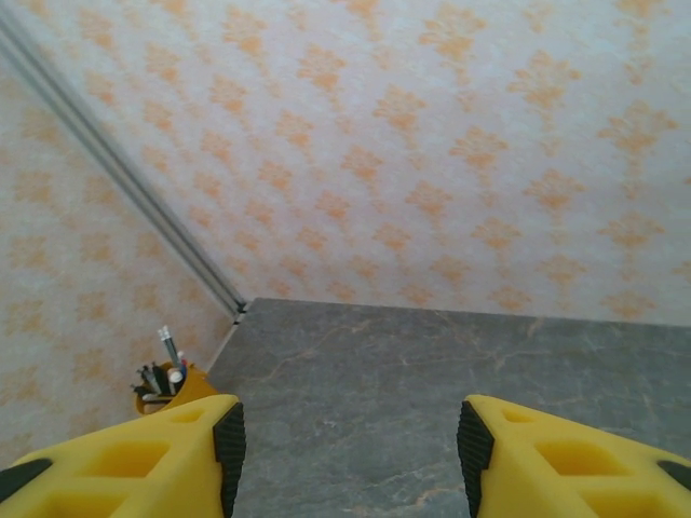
Operator: As seen in the photo, which lies farther from the camera: the spot at (320, 149) or the spot at (495, 145)?
Robot: The spot at (320, 149)
Operator: how far the spot at (495, 145) from the spot at (123, 209)
Robot: 24.2 inches
Operator: Which of these two is further from the camera: the spot at (586, 246), the spot at (123, 209)?
Robot: The spot at (123, 209)
Operator: So is the spot at (53, 95) further from the camera than 52 inches, would you say? (yes/no)
Robot: No
Operator: What's the camera's distance to the spot at (159, 247)?
Robot: 30.9 inches
Operator: What distance separates the spot at (512, 24) from the camera?
Robot: 14.0 inches
Operator: How far would I have to move to get from the spot at (320, 149) to the spot at (53, 95) in a straight line?
Robot: 16.5 inches
